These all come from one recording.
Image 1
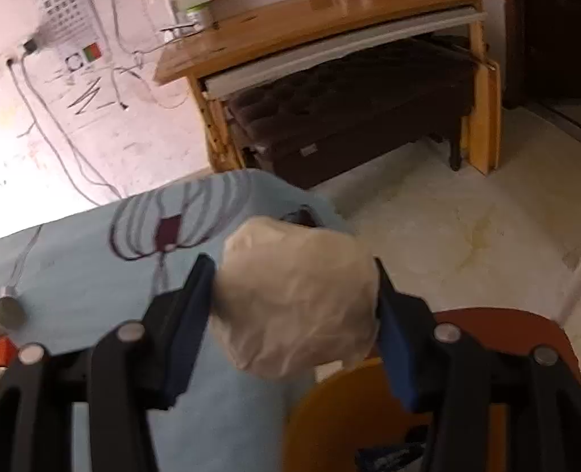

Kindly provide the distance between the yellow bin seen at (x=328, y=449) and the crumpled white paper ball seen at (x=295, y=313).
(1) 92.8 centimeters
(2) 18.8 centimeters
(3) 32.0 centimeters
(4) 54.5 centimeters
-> (3)
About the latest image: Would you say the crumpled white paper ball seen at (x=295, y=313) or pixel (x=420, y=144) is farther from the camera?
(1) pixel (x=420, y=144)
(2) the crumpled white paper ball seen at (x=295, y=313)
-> (1)
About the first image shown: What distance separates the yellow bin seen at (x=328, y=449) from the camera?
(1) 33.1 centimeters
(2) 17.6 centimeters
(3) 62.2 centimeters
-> (1)
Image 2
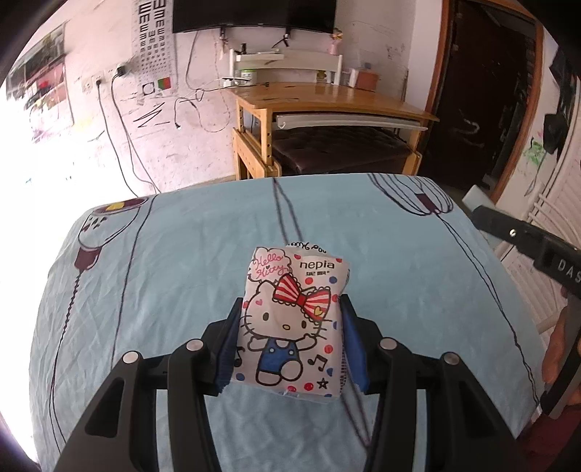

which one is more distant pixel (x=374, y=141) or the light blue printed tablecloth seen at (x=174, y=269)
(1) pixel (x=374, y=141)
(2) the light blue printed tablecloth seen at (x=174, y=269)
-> (1)
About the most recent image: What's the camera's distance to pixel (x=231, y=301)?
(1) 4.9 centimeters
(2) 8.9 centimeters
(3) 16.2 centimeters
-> (3)
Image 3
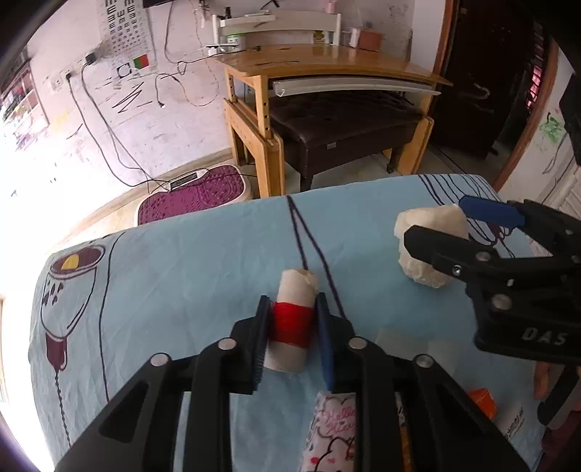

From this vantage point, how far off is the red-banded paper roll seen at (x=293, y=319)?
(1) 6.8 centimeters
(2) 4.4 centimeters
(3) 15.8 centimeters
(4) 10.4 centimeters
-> (4)
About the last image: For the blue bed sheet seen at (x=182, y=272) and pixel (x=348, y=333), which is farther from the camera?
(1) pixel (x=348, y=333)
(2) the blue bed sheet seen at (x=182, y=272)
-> (2)
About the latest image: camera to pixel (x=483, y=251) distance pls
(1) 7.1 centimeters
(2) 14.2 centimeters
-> (1)
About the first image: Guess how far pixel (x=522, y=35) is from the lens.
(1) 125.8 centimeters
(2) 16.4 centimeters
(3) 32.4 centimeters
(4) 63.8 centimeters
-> (1)
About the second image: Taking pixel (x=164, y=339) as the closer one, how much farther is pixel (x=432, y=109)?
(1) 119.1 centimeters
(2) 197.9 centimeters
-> (1)
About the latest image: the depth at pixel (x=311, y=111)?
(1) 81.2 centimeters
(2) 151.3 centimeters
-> (1)
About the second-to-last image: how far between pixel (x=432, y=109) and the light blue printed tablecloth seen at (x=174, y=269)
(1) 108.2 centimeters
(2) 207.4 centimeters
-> (2)
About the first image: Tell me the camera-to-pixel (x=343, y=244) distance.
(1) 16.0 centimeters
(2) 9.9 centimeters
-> (2)
